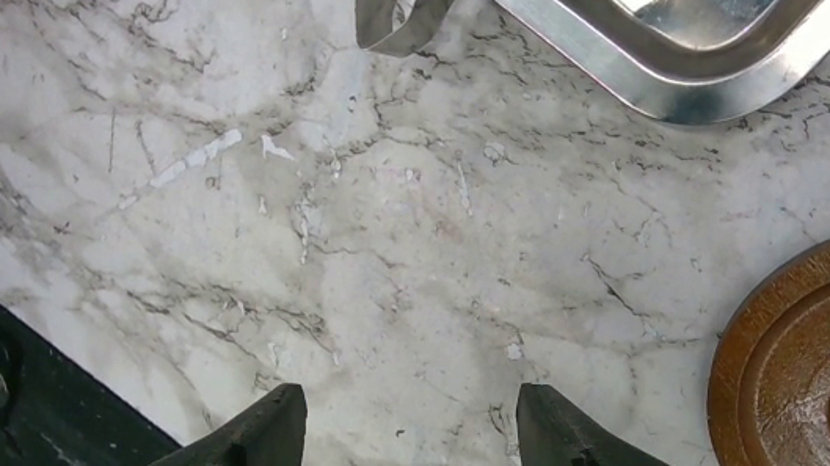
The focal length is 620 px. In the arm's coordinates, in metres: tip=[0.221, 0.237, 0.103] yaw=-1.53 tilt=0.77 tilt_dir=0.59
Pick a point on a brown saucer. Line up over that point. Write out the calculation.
Brown saucer: at (824, 369)
Spot straight below the gripper: (527, 314)
Error right in the picture ≈ 0.094 m
Error up in the picture ≈ -0.005 m
Picture right, in the arm's axes = (cos(yaw), sin(yaw)) = (cos(-1.53), sin(-1.53)) = (0.041, -0.999)
Picture up, in the arm's axes = (-sin(yaw), cos(yaw)) = (0.999, 0.041)
Move = error right × picture right + error up × picture up = 0.094 × (0.041, -0.999) + (-0.005) × (0.999, 0.041) = (-0.001, -0.094) m
New position = tip + move = (0.221, 0.237) + (-0.001, -0.094) = (0.220, 0.143) m
Length of the move = √((-0.001)² + (-0.094)²) = 0.094 m
Lined up to begin with (within 0.02 m)? 0.094 ≥ 0.02, so no
